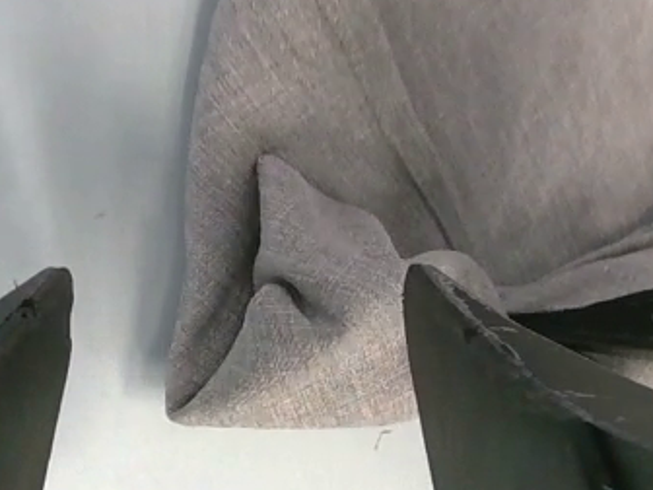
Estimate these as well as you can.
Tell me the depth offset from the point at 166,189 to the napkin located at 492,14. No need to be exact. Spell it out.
five centimetres
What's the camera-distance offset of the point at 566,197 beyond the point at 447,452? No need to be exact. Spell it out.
thirteen centimetres
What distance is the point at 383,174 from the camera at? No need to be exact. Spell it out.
twenty-one centimetres
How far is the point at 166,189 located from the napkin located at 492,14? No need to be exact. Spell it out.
twelve centimetres
